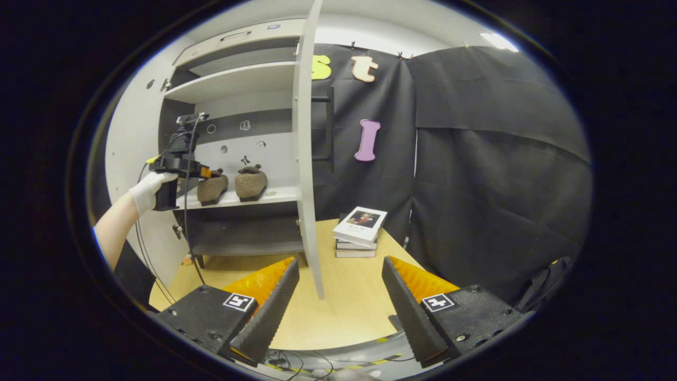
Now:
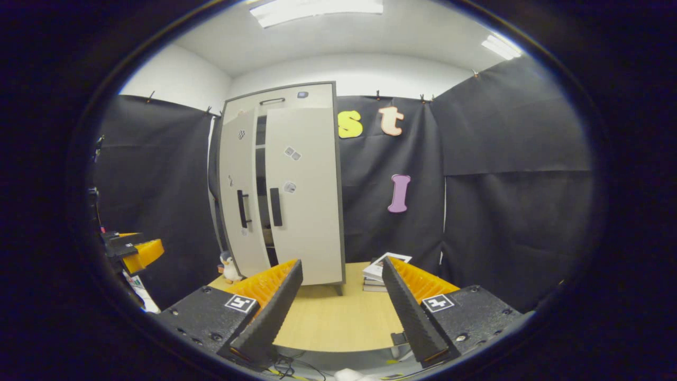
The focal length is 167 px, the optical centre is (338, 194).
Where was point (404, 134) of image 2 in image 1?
[376, 82]
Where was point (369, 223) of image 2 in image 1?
[334, 172]
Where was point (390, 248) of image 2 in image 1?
[357, 203]
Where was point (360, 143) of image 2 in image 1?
[327, 85]
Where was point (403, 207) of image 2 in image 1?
[371, 156]
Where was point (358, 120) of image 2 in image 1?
[327, 64]
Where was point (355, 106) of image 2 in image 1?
[326, 52]
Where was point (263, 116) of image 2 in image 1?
[222, 49]
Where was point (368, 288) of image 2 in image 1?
[342, 254]
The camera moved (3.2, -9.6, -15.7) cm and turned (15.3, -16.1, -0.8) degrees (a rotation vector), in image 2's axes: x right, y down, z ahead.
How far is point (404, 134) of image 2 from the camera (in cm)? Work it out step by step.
In image 1: (376, 82)
Lens distortion: too large to triangulate
Estimated depth ≈ 111.1 cm
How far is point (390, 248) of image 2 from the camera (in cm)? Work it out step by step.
In image 1: (357, 203)
Lens distortion: too large to triangulate
Estimated depth ≈ 113.8 cm
